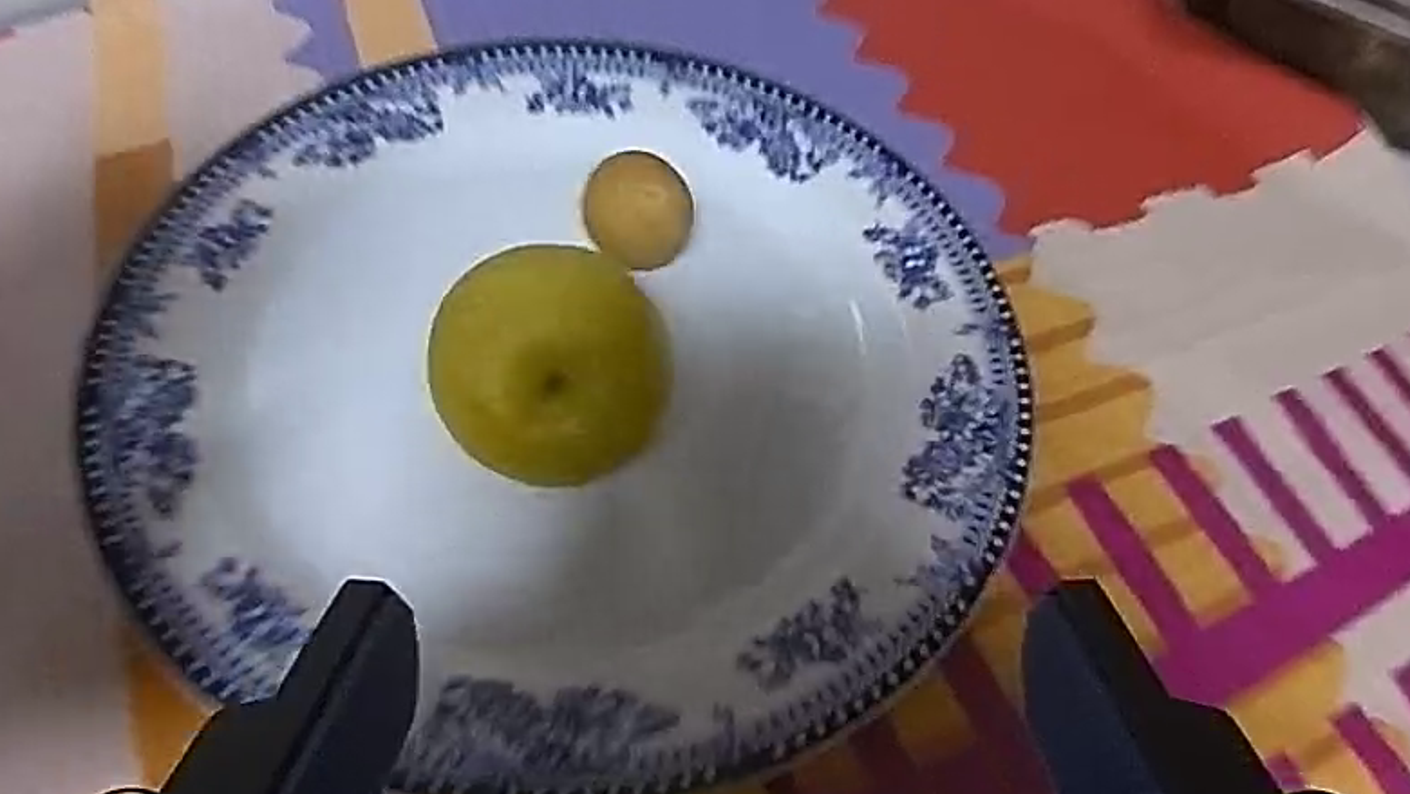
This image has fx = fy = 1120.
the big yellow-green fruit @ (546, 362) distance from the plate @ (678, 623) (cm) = 6
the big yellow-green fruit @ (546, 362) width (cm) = 5
